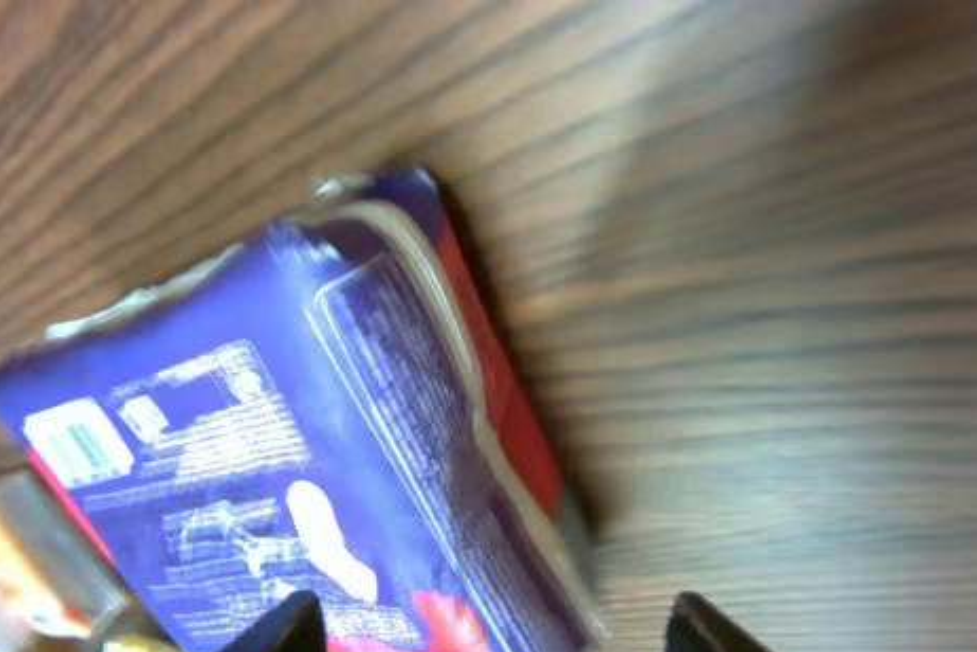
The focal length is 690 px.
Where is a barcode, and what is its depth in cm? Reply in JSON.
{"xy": [77, 441], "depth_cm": 16.1}
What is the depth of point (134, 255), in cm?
20.4
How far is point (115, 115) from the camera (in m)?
0.181
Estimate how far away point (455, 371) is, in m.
0.136
